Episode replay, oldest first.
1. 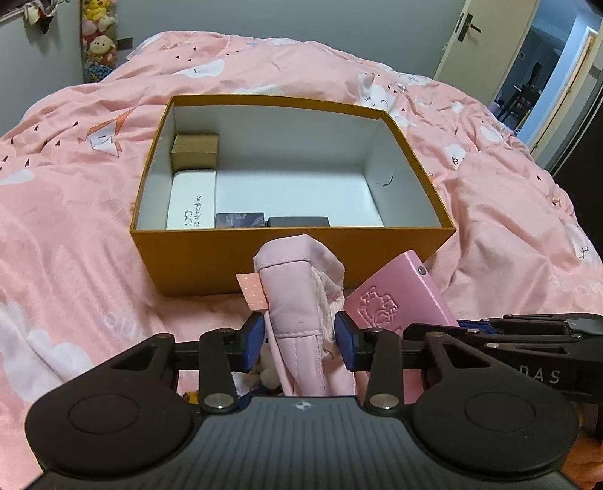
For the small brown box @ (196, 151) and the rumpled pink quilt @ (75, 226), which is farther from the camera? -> small brown box
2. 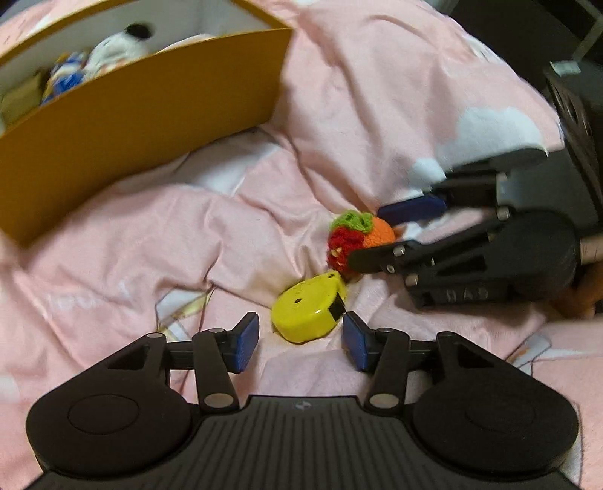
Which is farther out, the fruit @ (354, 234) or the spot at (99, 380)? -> fruit @ (354, 234)
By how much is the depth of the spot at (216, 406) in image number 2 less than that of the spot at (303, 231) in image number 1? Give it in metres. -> 0.157
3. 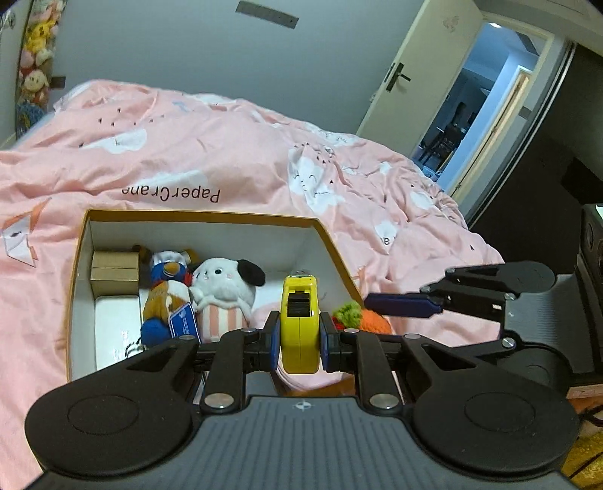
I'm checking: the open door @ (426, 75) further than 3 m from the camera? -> No
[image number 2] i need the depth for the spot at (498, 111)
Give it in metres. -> 0.169
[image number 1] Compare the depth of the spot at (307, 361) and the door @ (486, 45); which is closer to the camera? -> spot at (307, 361)
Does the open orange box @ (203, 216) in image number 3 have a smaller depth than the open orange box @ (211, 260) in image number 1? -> No
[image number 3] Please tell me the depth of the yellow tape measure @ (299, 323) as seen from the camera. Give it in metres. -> 0.132
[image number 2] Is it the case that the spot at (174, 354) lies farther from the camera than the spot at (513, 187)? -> No
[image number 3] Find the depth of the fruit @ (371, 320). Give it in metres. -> 0.187
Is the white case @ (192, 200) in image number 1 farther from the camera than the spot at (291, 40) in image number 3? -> No
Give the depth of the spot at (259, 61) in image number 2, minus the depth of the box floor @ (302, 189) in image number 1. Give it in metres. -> -0.202
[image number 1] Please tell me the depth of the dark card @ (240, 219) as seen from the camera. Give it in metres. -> 0.315
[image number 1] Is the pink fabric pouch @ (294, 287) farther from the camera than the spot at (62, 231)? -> No
